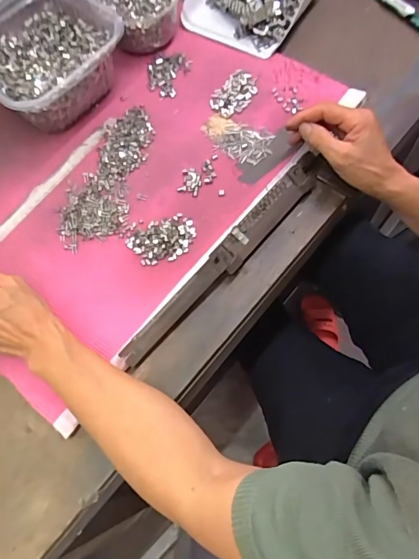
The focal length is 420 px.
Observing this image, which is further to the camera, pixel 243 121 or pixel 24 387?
pixel 243 121

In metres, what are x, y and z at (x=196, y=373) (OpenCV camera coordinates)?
(-0.014, 0.099, 0.432)

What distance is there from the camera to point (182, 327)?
0.453 meters

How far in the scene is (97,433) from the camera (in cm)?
36.4

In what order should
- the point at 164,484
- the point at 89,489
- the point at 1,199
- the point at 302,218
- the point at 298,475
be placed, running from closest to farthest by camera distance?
1. the point at 298,475
2. the point at 164,484
3. the point at 89,489
4. the point at 302,218
5. the point at 1,199

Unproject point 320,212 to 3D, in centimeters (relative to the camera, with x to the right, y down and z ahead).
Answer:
(12.8, -7.6, 49.0)

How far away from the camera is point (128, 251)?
0.474 meters

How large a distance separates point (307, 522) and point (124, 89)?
53.4cm

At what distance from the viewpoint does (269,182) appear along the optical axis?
496 millimetres

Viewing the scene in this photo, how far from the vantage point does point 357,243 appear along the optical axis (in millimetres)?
615

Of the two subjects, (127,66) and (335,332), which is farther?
(335,332)

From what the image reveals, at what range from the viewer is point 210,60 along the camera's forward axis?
0.577 metres

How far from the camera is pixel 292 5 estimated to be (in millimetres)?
572

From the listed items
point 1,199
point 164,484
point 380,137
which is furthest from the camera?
point 1,199

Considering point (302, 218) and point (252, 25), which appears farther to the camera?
point (252, 25)

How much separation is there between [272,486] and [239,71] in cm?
50.2

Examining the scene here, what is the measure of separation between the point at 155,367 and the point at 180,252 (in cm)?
12.9

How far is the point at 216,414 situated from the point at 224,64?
808mm

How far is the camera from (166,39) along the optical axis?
0.576 metres

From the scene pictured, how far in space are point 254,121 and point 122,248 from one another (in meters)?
0.228

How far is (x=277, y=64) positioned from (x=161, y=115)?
0.165 meters

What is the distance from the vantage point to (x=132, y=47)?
0.572 m

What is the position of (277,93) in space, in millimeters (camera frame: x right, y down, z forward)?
(86, -235, 546)
